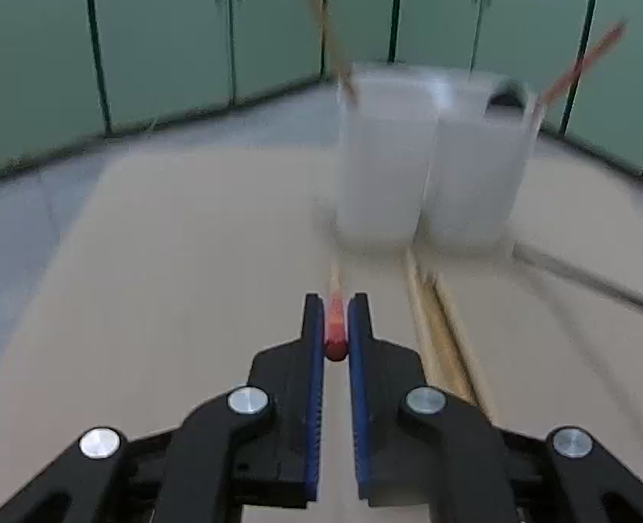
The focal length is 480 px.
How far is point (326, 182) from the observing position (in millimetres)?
455

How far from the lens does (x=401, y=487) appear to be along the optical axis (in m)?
0.072

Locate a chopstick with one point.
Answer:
[335, 307]

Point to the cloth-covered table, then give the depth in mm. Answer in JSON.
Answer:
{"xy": [177, 268], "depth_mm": 358}

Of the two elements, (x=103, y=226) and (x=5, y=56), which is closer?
(x=103, y=226)

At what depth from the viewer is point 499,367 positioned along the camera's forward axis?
0.961ft

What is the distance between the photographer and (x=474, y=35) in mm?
1725

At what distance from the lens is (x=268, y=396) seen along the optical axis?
86 mm

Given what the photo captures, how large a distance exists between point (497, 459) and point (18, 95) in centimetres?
159.9

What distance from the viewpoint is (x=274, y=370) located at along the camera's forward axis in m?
0.098

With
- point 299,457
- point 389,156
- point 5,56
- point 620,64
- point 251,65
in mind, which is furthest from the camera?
point 251,65

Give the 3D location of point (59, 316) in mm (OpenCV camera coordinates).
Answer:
(-192, 46, 312)

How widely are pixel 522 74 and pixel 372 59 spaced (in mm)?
747

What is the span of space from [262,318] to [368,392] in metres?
0.240

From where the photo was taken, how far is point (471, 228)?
37.3 centimetres

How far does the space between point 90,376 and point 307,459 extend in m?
0.251

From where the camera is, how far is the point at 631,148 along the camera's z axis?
1.406 m

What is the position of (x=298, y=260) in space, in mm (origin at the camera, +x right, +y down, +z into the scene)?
(-18, -1, 370)

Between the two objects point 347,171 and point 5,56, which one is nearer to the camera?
point 347,171
